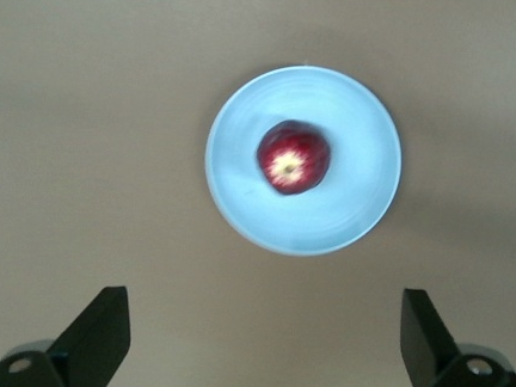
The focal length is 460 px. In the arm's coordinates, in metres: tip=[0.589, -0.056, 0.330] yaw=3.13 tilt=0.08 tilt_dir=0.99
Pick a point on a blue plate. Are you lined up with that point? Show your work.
Blue plate: at (318, 220)
Where the gripper would land: (295, 166)
Gap right in the image ≈ 0.021 m
Gap up in the image ≈ -0.077 m
Image right, in the arm's axes = (cos(yaw), sin(yaw)) = (cos(3.13), sin(3.13)) = (-1.000, 0.012)
Image up, in the arm's axes = (-sin(yaw), cos(yaw)) = (-0.012, -1.000)
Move = gap right × image right + gap up × image up = 0.021 × (-1.000, 0.012) + (-0.077) × (-0.012, -1.000) = (-0.020, 0.077) m
Goal = tip + move = (0.589, -0.056) + (-0.020, 0.077) = (0.569, 0.021) m
Length of the move = √((-0.020)² + 0.077²) = 0.080 m
Lined up (within 0.02 m)? 0.080 ≥ 0.02, so no
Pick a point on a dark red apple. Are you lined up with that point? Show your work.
Dark red apple: at (294, 151)
Where the gripper would land: (295, 166)
Gap right in the image ≈ 0.000 m
Gap up in the image ≈ 0.013 m
Image right, in the arm's axes = (cos(yaw), sin(yaw)) = (cos(3.13), sin(3.13)) = (-1.000, 0.012)
Image up, in the arm's axes = (-sin(yaw), cos(yaw)) = (-0.012, -1.000)
Move = gap right × image right + gap up × image up = 0.000 × (-1.000, 0.012) + 0.013 × (-0.012, -1.000) = (0.000, -0.013) m
Goal = tip + move = (0.589, -0.056) + (0.000, -0.013) = (0.589, -0.069) m
Length of the move = √(0.000² + (-0.013)²) = 0.013 m
Lined up (within 0.02 m)? 0.013 < 0.02, so yes
